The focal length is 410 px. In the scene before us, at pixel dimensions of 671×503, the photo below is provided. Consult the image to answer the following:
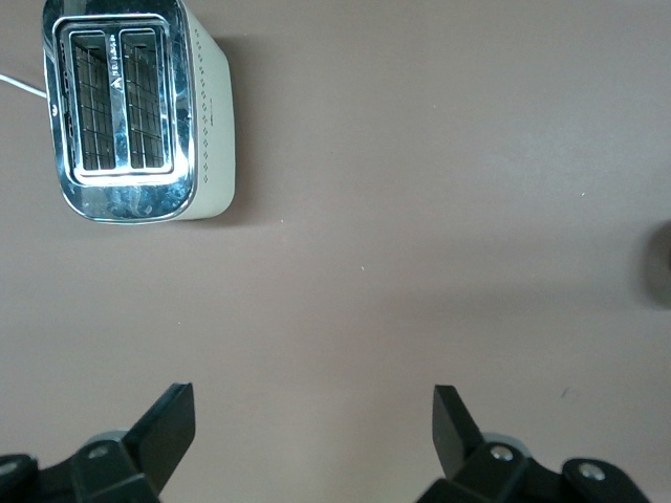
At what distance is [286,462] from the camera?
2.154ft

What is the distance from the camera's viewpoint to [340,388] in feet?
2.097

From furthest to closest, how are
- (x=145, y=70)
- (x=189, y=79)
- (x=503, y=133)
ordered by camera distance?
1. (x=503, y=133)
2. (x=145, y=70)
3. (x=189, y=79)

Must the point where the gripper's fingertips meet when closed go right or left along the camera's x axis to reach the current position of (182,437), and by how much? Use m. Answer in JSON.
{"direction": "left", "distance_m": 0.045}

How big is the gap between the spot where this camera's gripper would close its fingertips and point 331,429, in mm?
529

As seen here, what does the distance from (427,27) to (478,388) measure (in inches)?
21.38

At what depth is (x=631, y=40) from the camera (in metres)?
0.569

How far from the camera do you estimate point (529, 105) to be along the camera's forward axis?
0.582m

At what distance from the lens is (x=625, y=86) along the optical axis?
0.576 m

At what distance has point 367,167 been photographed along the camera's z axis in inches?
23.47

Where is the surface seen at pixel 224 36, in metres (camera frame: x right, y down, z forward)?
(-0.163, -0.315, 0.578)

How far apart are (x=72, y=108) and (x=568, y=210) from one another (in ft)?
2.142

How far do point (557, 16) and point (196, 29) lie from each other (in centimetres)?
48.8

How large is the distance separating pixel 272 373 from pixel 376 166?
0.358 meters

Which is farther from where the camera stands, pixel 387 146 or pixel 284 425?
pixel 284 425

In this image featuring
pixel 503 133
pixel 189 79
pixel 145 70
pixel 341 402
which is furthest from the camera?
pixel 341 402

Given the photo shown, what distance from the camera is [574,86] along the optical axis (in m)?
0.577

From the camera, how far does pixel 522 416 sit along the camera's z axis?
2.097 ft

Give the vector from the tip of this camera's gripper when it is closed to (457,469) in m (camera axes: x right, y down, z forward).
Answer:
(0.044, -0.001, -0.049)

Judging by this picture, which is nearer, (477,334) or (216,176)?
(216,176)

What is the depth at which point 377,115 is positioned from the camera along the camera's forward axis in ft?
1.926

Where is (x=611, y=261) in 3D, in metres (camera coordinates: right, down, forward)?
(0.411, 0.008, 0.607)

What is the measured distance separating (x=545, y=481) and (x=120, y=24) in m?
0.503

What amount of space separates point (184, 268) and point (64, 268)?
0.617ft

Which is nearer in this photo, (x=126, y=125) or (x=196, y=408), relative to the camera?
(x=126, y=125)

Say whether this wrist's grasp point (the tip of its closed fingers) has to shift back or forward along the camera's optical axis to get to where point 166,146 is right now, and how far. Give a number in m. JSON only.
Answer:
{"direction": "forward", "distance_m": 0.261}

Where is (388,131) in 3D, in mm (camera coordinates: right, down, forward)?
(72, -181, 589)
